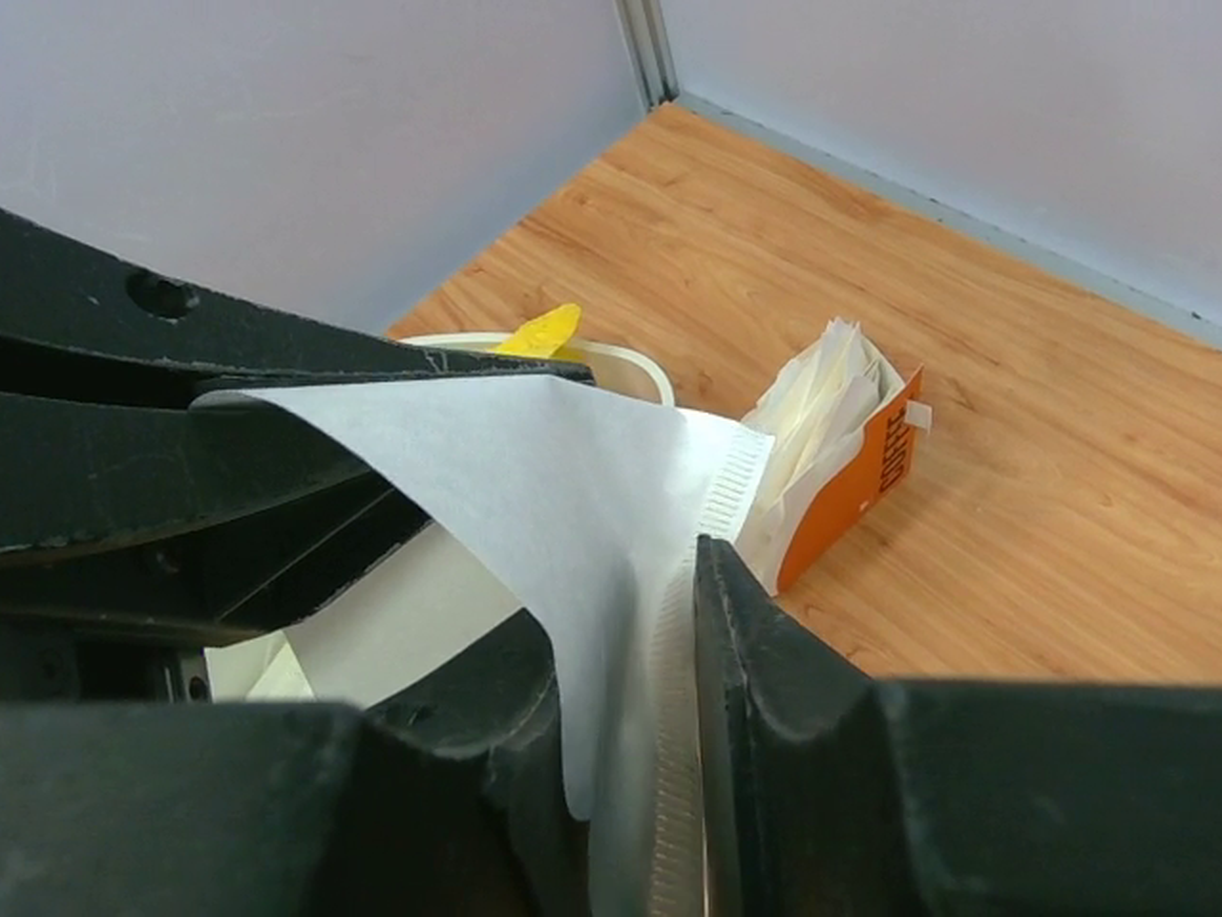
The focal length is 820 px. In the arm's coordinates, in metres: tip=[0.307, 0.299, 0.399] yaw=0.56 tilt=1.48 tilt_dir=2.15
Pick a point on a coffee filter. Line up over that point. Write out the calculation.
Coffee filter: at (560, 478)
Going straight down, the gripper lands at: (622, 554)
Gap right in the picture ≈ -0.007 m
Gap up in the picture ≈ 0.006 m
Picture right, in the arm's axes = (cos(yaw), sin(yaw)) = (cos(0.56), sin(0.56)) = (0.847, 0.531)
Picture up, in the arm's axes = (-sin(yaw), cos(yaw)) = (-0.531, 0.847)
Move = gap right × picture right + gap up × picture up = -0.007 × (0.847, 0.531) + 0.006 × (-0.531, 0.847) = (-0.009, 0.001) m
Target = tip + move = (0.307, 0.299) + (-0.009, 0.001) = (0.298, 0.300) m
Distance to move = √((-0.009)² + 0.001²) = 0.009 m
Lined up already (within 0.02 m)? 0.009 < 0.02, so yes
